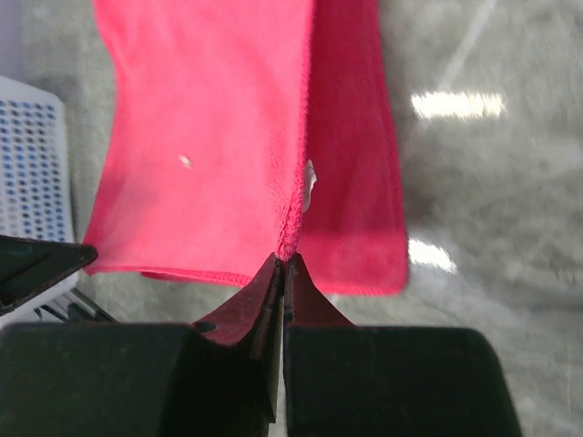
How far into the scene is the spot at pixel [437, 267], counting from the camera?
Answer: 7.3 in.
How far into the scene is the spot at pixel [52, 63], counting from the camera?
Answer: 19.5 in.
How far into the scene is the spot at pixel [475, 205], counting from the camera?
Answer: 6.7 in.
